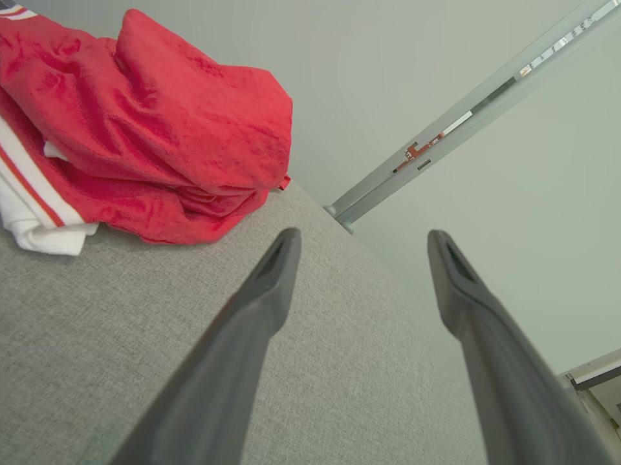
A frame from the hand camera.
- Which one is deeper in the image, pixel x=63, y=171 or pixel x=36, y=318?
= pixel x=63, y=171
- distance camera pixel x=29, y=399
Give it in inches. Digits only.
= 6.0
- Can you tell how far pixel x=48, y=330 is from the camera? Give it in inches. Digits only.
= 6.7
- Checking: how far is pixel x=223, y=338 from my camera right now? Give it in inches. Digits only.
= 2.8
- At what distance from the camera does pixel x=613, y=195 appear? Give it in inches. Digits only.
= 25.4
